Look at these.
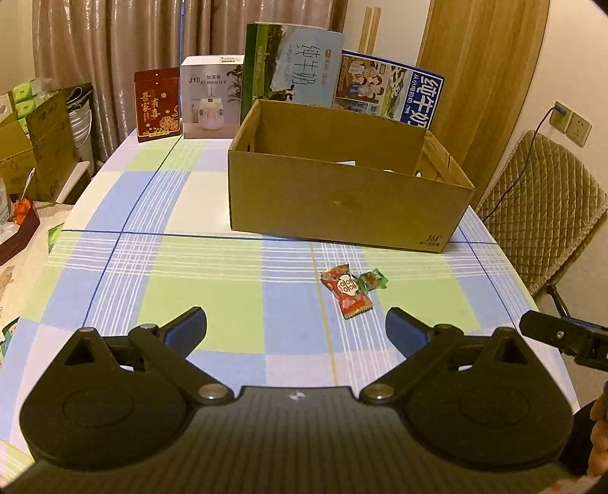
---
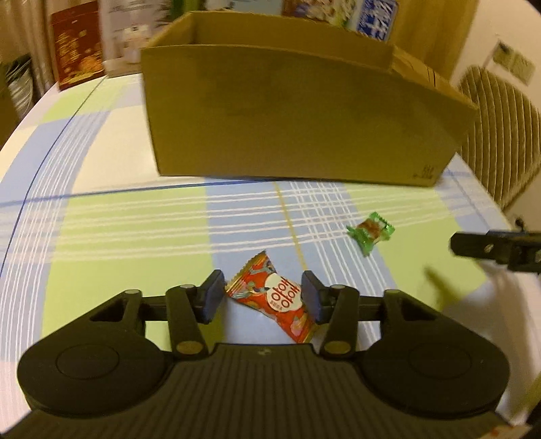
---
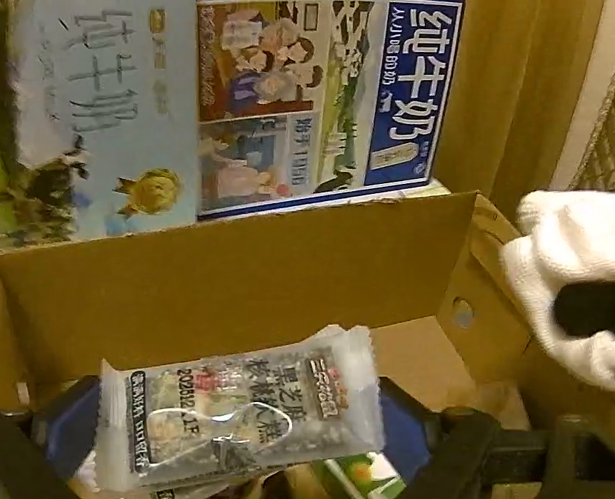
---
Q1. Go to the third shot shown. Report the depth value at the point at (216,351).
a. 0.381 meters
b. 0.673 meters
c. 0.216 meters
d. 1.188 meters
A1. a

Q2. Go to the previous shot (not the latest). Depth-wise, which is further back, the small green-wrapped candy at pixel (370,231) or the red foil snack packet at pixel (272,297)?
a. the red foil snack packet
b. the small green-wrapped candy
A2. b

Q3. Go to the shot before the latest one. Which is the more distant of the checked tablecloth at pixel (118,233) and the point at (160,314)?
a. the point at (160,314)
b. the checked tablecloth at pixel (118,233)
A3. b

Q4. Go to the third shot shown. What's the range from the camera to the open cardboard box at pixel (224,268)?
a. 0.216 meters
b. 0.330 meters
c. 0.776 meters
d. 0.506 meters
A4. b

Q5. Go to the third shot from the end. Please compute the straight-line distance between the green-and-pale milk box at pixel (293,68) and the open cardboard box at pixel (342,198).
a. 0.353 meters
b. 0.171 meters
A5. a

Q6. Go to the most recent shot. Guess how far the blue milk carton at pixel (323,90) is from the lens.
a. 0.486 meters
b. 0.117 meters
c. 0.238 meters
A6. a

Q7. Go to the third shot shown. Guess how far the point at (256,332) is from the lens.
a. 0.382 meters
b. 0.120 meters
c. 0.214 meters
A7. a

